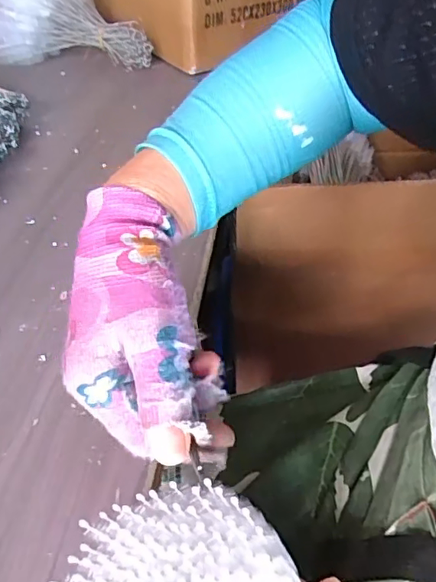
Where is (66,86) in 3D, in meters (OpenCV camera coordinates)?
(-0.206, -0.277, 0.694)

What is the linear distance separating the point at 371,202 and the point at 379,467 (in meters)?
0.312

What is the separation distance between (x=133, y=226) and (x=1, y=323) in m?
0.178

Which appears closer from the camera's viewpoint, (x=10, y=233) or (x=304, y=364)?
(x=10, y=233)

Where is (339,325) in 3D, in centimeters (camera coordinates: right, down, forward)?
(16.9, 4.8, 74.0)

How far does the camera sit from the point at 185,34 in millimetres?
1132

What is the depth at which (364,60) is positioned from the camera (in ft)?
0.926

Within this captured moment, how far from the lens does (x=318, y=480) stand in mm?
376

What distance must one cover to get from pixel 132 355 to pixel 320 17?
0.725 ft

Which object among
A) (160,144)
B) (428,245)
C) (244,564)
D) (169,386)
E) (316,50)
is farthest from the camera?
(428,245)

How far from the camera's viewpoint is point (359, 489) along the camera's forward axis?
358 mm

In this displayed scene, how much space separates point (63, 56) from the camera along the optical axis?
0.737 meters

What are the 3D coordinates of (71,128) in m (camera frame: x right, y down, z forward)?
(-0.170, -0.188, 0.596)

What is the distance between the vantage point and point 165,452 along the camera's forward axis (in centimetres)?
22.9

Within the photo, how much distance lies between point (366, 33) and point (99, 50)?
0.569 meters

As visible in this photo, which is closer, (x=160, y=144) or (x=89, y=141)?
(x=160, y=144)

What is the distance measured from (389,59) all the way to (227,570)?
0.821 ft

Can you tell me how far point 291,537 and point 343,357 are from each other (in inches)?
17.74

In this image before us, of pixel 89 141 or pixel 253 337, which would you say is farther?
pixel 253 337

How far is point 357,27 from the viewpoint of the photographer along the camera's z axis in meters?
0.276

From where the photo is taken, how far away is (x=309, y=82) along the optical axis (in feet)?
0.985

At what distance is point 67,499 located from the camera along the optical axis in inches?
11.26

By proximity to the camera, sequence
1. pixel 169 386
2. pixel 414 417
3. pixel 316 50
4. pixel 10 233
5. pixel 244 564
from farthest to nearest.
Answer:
pixel 10 233
pixel 414 417
pixel 316 50
pixel 169 386
pixel 244 564
